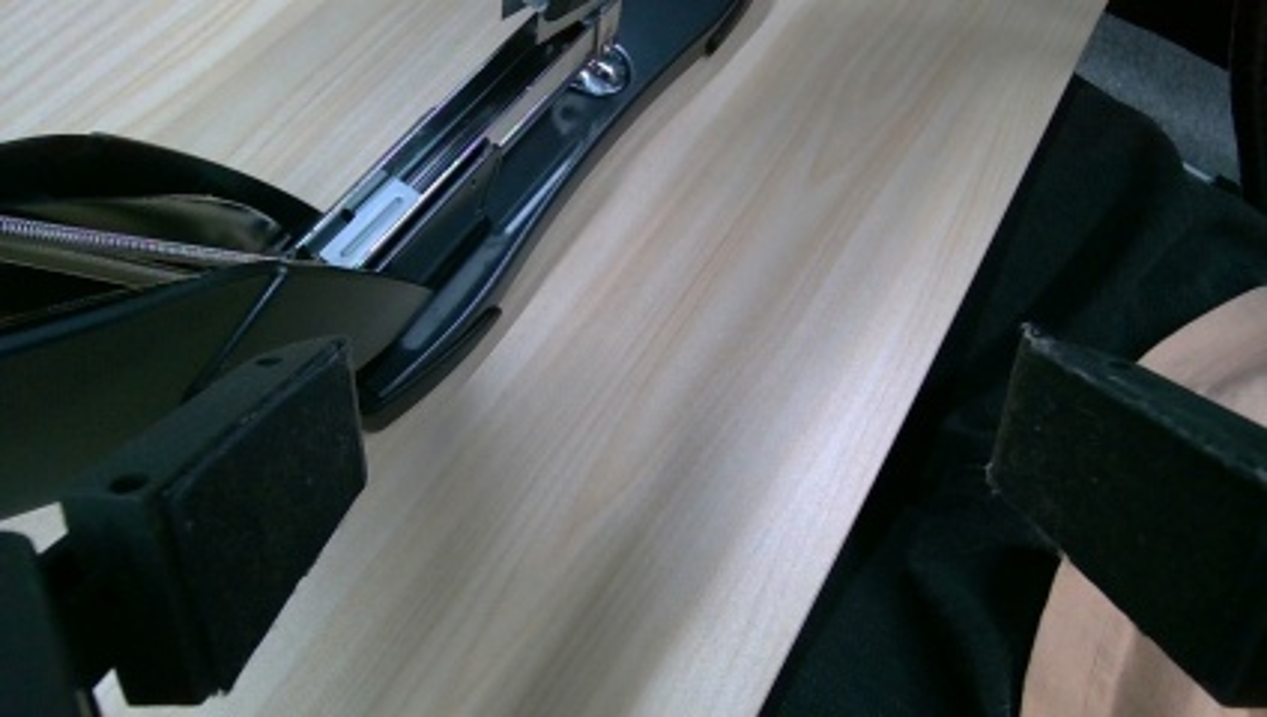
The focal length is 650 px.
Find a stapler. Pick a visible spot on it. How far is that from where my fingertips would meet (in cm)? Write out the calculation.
Where the fingertips would meet: pixel (691, 370), depth ≈ 11.2 cm
Stapler: pixel (222, 312), depth ≈ 10.4 cm
Ahead = object depth - fingertip depth = 10.4 - 11.2 = -0.8 cm
Right of the fingertips ≈ -7.6 cm
Down from the fingertips ≈ -0.9 cm
Straight-line distance = √(ahead² + right² + down²) = √((-0.8)² + (-7.6)² + (-0.9)²) = 7.7 cm
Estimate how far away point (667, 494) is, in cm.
18.9
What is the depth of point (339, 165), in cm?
21.2
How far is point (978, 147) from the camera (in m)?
0.246
